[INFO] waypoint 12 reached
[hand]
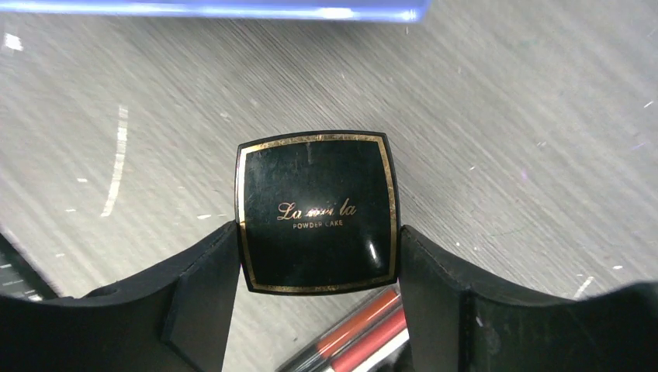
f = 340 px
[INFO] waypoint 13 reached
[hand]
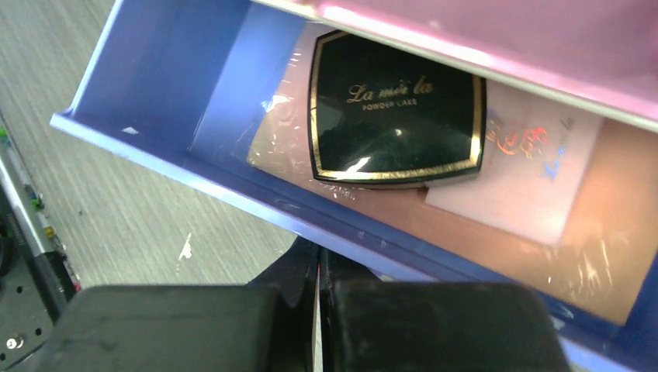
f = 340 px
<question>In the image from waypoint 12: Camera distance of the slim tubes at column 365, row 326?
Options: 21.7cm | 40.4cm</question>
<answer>21.7cm</answer>
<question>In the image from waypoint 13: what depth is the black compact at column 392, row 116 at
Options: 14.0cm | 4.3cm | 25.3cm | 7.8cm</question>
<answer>14.0cm</answer>
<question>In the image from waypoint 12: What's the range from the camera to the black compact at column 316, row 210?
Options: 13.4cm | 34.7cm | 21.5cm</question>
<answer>13.4cm</answer>
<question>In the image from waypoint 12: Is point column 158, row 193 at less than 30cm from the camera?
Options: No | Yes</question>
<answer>Yes</answer>
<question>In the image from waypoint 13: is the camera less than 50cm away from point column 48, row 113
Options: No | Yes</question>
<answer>Yes</answer>
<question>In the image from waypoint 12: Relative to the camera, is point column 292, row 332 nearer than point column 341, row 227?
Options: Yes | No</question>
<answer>No</answer>
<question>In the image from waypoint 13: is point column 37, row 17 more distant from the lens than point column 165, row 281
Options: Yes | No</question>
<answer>Yes</answer>
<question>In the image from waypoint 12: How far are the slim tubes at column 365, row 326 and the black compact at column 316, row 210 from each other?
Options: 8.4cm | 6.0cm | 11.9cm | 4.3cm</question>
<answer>11.9cm</answer>
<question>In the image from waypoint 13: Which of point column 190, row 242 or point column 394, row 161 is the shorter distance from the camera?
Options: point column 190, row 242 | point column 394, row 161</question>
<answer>point column 394, row 161</answer>
